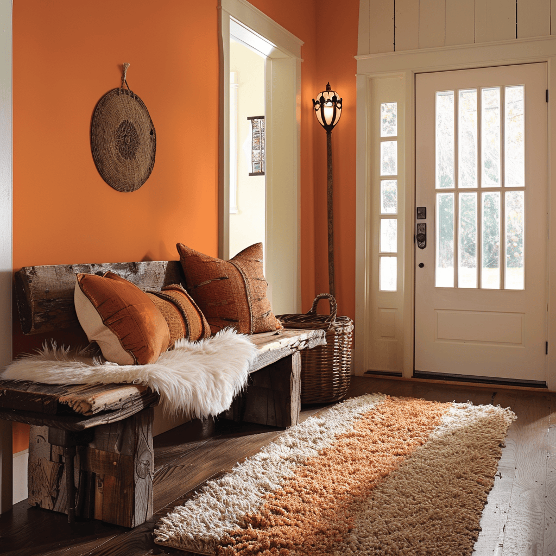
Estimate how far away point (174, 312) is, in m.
2.193
